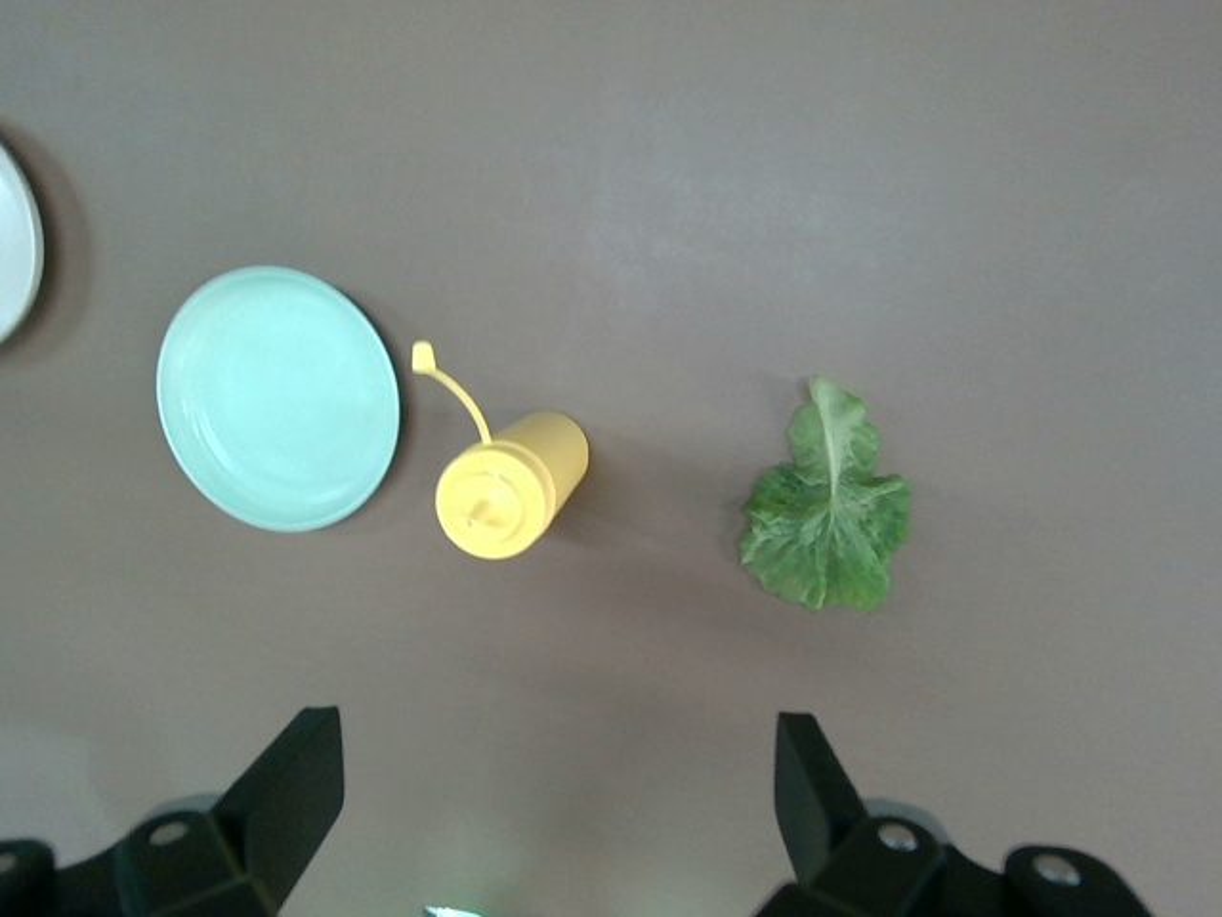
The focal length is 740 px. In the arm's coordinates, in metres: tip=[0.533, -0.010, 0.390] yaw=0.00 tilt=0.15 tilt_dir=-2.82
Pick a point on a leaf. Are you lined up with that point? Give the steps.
Leaf: pixel (829, 524)
Going straight down, the gripper lands at: (672, 455)
Gap right in the picture ≈ 0.112 m
Gap up in the picture ≈ -0.046 m
Picture right, in the arm's axes = (cos(yaw), sin(yaw)) = (cos(0.00), sin(0.00)) = (1.000, 0.000)
Picture up, in the arm's axes = (-sin(yaw), cos(yaw)) = (0.000, 1.000)
Move = gap right × picture right + gap up × picture up = 0.112 × (1.000, 0.000) + (-0.046) × (0.000, 1.000) = (0.112, -0.046) m
Target = tip + move = (0.533, -0.010) + (0.112, -0.046) = (0.645, -0.056) m
Length of the move = √(0.112² + (-0.046)²) = 0.121 m
Lined up (within 0.02 m)? 0.121 ≥ 0.02, so no
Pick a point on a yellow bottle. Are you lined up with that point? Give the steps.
Yellow bottle: pixel (503, 491)
Going straight down, the gripper lands at: (672, 455)
Gap right in the picture ≈ -0.080 m
Gap up in the picture ≈ 0.007 m (as if seen from straight overhead; perspective puts the point's pixel below the landing spot)
Picture right, in the arm's axes = (cos(yaw), sin(yaw)) = (cos(0.00), sin(0.00)) = (1.000, 0.000)
Picture up, in the arm's axes = (-sin(yaw), cos(yaw)) = (0.000, 1.000)
Move = gap right × picture right + gap up × picture up = -0.080 × (1.000, 0.000) + 0.007 × (0.000, 1.000) = (-0.080, 0.007) m
Target = tip + move = (0.533, -0.010) + (-0.080, 0.007) = (0.453, -0.003) m
Length of the move = √((-0.080)² + 0.007²) = 0.080 m
Lined up (within 0.02 m)? 0.080 ≥ 0.02, so no
